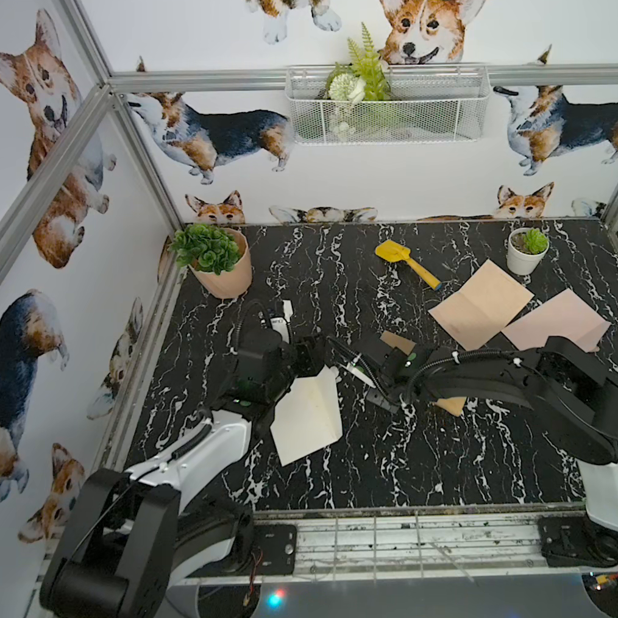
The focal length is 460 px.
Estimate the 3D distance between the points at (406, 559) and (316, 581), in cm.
14.9
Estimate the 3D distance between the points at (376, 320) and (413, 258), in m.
0.20
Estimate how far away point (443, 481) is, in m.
0.82
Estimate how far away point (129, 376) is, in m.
1.01
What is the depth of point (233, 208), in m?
1.24
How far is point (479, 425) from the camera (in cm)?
89.0
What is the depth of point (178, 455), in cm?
51.0
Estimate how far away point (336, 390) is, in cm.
90.1
